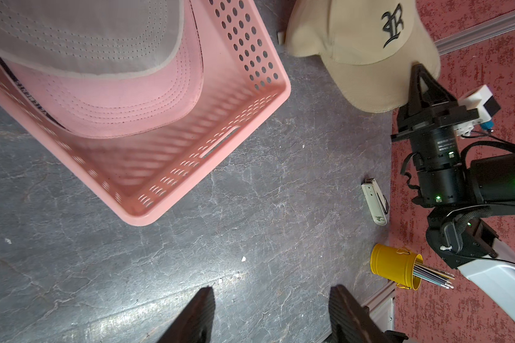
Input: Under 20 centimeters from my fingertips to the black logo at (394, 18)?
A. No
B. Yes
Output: A. No
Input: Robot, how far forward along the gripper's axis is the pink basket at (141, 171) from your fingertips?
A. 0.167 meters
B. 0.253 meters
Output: A. 0.167 meters
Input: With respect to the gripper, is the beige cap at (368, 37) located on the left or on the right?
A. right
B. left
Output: A. right
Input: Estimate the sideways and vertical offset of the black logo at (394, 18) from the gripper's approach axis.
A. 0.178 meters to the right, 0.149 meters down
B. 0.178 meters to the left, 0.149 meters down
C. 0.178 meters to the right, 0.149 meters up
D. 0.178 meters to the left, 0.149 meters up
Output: C. 0.178 meters to the right, 0.149 meters up
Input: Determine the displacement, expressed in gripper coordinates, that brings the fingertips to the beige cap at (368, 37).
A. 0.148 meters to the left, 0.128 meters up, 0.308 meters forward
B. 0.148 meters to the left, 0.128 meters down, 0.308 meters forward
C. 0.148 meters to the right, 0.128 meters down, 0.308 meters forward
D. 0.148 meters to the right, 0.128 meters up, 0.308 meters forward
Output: D. 0.148 meters to the right, 0.128 meters up, 0.308 meters forward
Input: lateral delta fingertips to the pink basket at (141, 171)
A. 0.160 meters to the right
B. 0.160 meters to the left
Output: B. 0.160 meters to the left
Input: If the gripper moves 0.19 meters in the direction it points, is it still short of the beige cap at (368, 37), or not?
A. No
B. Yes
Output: B. Yes
